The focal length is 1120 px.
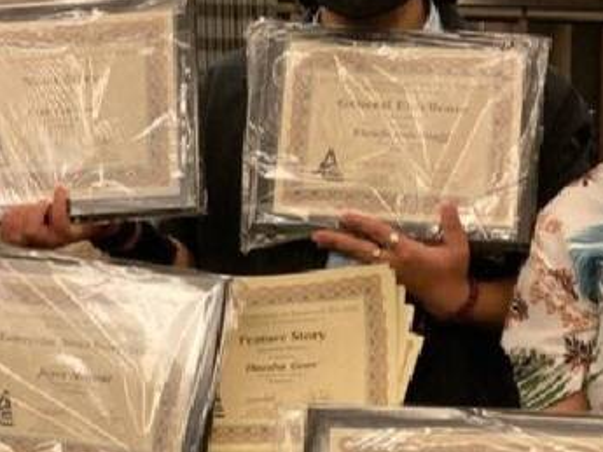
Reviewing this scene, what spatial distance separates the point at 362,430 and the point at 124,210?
32 centimetres

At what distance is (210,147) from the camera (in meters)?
1.29

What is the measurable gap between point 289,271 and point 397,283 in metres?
0.15

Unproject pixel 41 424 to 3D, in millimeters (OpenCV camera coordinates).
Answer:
(-254, 194, 1097)

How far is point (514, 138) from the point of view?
111 centimetres

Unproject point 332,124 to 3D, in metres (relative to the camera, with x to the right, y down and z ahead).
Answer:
(0.03, -0.10, 1.12)

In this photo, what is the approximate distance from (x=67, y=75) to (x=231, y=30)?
391 cm

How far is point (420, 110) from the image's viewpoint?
112 centimetres

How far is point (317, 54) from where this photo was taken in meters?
1.13

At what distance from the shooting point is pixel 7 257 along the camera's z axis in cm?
110

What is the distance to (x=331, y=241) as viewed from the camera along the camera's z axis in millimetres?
1102

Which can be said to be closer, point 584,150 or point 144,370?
point 144,370

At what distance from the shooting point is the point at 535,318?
1093mm

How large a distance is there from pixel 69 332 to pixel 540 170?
0.53 metres

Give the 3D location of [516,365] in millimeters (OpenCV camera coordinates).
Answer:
(209, 136, 1104)

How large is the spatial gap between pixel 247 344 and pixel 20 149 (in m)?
0.31

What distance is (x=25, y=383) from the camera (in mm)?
1096

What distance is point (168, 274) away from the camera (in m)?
1.08

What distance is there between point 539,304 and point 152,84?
0.44m
